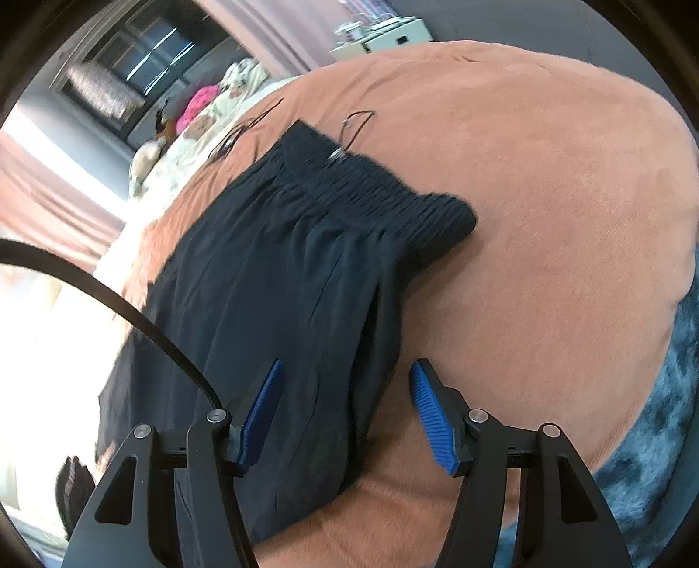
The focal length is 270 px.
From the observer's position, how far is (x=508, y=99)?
0.430 ft

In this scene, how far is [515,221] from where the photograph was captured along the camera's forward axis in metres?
0.102

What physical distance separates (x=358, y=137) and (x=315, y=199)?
0.082 metres

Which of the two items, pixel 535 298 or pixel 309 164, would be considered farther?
pixel 309 164

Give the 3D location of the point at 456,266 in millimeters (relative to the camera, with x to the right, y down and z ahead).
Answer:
(47, -13, 112)

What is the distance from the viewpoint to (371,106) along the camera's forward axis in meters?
0.213

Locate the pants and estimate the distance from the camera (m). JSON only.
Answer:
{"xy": [279, 279], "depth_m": 0.154}

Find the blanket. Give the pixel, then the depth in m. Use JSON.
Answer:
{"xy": [545, 218], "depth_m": 0.094}

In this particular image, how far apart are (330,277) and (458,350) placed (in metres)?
0.067

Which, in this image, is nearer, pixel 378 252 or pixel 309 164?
pixel 378 252

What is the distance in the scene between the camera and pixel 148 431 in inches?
2.27

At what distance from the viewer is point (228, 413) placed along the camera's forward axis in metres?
0.072

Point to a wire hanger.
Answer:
(349, 130)

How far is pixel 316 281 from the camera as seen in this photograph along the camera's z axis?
0.137 metres

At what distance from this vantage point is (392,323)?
10.5 centimetres

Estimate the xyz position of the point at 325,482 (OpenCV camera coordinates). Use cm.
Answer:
(-1.0, 7.8, 9.4)

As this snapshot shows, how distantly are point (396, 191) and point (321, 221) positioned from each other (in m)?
0.047

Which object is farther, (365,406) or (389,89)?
(389,89)

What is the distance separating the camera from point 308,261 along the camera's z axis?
14.6cm

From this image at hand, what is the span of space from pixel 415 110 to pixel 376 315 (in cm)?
17.1
